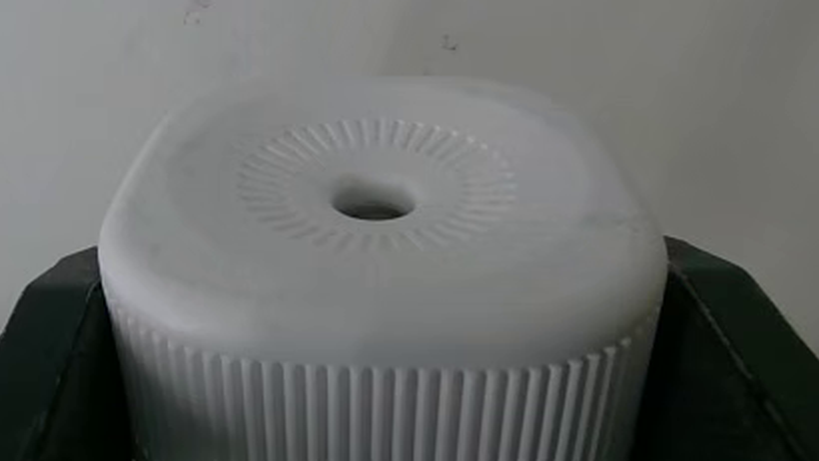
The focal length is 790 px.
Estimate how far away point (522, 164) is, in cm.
8.6
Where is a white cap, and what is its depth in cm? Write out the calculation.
Pixel: (382, 286)
Edges: (120, 357), (648, 357)
Apparent size = 648 - 120 = 528 px
Actual size ≈ 4.9 cm
Depth = focal length · actual size / apparent size = 790 · 4.9 / 528 = 7.3 cm
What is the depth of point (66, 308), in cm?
7.4
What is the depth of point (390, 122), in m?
0.10
